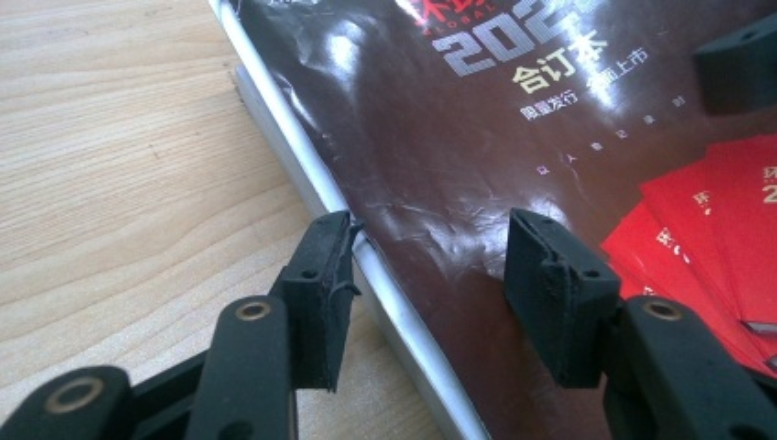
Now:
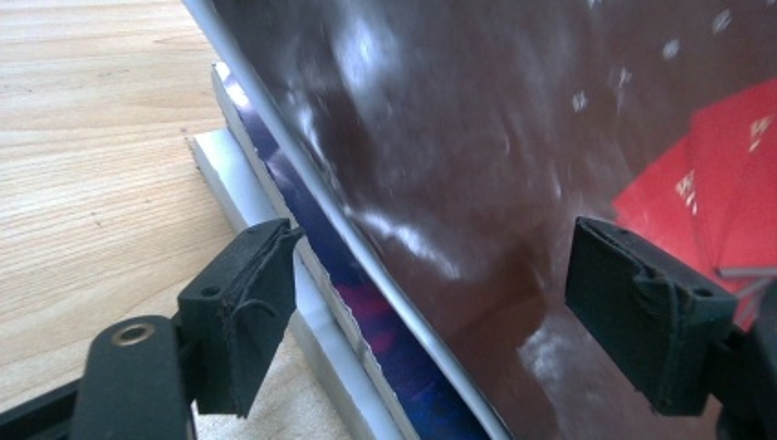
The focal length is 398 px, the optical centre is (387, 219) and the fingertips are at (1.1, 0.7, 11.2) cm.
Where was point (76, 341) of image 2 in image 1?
[146, 257]
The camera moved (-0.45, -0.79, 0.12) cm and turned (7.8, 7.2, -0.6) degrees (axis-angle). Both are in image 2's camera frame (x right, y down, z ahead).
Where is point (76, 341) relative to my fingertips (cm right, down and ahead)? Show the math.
Match in image 1: (146, 257)
Lens distortion: small
With the camera's turn undone = (146, 257) rotated by (-7.8, -7.2, 0.6) degrees = (64, 316)
Shift in y = 316 - 341 = -25 px
Pixels from centre = 316 - 219 = 97 px
Depth = (focal length * move down - pixels from centre * move ahead) / shift = (398 * (-0.79) - 97 * 0.12) / (-25) = (-314.42 - 11.64) / (-25) = -326.06 / (-25) = 13.0 cm
Right of the camera ≈ -10.3 cm
Down from the camera ≈ 4.1 cm
From the fingertips = (right, down, depth) - fingertips = (-10.3, 4.1, 13.0) - (1.1, 0.7, 11.2) = (-11.4, 3.4, 1.8) cm
Between the fingers? no
